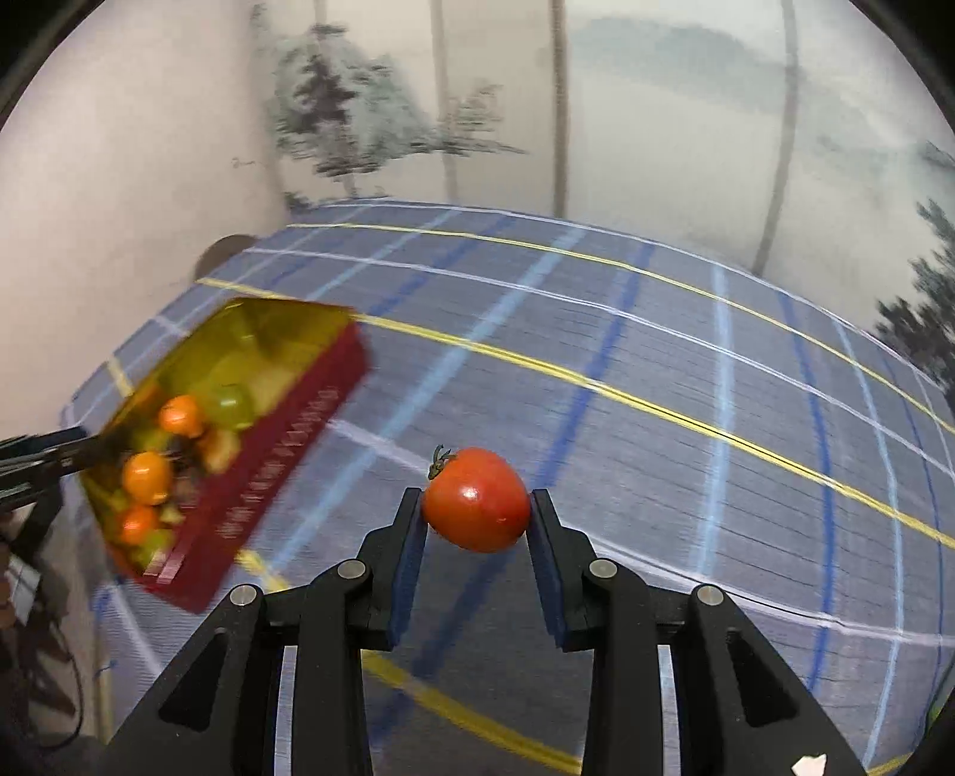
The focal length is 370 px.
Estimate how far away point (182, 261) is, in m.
1.178
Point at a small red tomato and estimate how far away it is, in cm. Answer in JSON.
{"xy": [476, 502], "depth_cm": 10.1}
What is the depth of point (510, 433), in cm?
22.9
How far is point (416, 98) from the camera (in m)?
0.871
